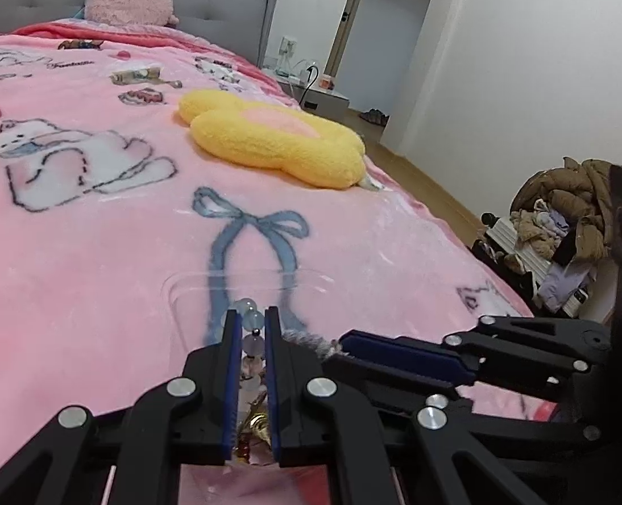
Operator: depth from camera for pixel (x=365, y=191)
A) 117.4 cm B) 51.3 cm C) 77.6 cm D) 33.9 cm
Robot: B) 51.3 cm
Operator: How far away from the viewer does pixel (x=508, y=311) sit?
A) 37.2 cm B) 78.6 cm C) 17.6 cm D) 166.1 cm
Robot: A) 37.2 cm
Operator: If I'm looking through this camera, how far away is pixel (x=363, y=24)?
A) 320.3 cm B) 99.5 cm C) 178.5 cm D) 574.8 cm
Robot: A) 320.3 cm
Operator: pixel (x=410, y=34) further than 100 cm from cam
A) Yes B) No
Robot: A) Yes
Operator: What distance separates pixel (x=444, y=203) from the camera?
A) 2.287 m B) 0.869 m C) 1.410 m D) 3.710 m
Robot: A) 2.287 m
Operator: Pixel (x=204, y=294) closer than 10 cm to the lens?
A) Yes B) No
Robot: B) No
